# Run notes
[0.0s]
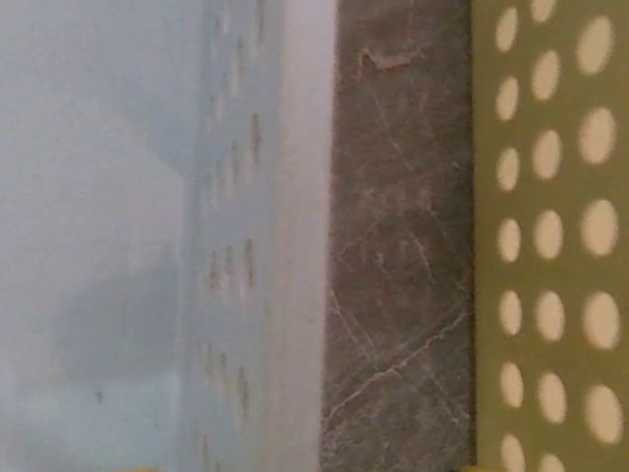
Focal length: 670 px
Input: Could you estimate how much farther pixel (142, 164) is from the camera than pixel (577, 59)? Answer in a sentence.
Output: Pixel (142, 164) is farther from the camera than pixel (577, 59) by 2.4 cm.
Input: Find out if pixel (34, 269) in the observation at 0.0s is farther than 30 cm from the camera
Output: No.
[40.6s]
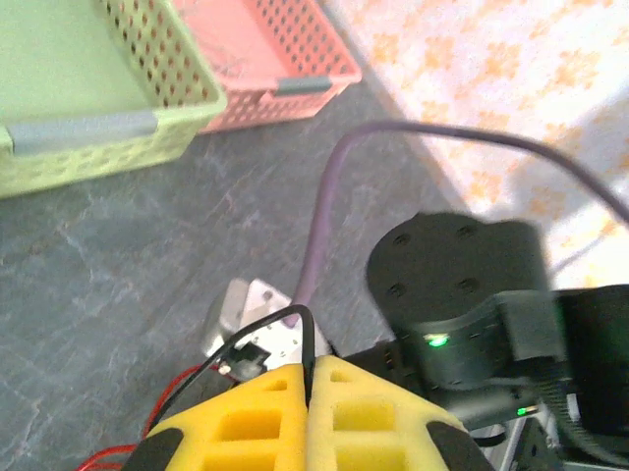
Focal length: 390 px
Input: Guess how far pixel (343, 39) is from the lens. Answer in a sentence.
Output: The estimated depth of pixel (343, 39) from the camera is 67.7 cm.
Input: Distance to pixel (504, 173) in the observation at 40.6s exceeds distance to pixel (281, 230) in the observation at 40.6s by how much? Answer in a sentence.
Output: Along the optical axis, pixel (504, 173) in the observation at 40.6s is offset behind pixel (281, 230) in the observation at 40.6s by 22.2 cm.
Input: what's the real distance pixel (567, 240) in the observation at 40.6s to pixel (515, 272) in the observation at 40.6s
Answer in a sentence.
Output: Pixel (515, 272) in the observation at 40.6s lies at a distance from pixel (567, 240) in the observation at 40.6s of about 54.7 cm.
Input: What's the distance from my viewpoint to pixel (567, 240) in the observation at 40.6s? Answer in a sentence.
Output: The image puts pixel (567, 240) in the observation at 40.6s at a depth of 58.3 cm.
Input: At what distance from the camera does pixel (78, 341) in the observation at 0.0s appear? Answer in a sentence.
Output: Seen from the camera, pixel (78, 341) in the observation at 0.0s lies at a depth of 13.9 cm.
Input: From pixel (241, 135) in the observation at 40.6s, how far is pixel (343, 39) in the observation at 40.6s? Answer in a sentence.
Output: Pixel (241, 135) in the observation at 40.6s and pixel (343, 39) in the observation at 40.6s are 38.5 cm apart.
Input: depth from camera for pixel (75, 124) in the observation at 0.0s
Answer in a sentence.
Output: The depth of pixel (75, 124) in the observation at 0.0s is 14.1 cm.
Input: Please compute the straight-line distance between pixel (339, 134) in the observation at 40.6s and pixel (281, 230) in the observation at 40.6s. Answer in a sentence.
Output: Taking depth into account, pixel (339, 134) in the observation at 40.6s and pixel (281, 230) in the observation at 40.6s are 19.7 cm apart.
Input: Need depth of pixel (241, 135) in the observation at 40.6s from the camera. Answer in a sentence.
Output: The estimated depth of pixel (241, 135) in the observation at 40.6s from the camera is 40.6 cm.
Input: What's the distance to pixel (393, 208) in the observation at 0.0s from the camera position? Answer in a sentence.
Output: From the lens, pixel (393, 208) in the observation at 0.0s is about 15.5 cm away.
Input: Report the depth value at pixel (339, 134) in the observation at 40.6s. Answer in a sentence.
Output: The camera is separated from pixel (339, 134) in the observation at 40.6s by 51.3 cm.
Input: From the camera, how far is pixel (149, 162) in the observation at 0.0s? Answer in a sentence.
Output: Pixel (149, 162) in the observation at 0.0s has a depth from the camera of 14.4 cm.
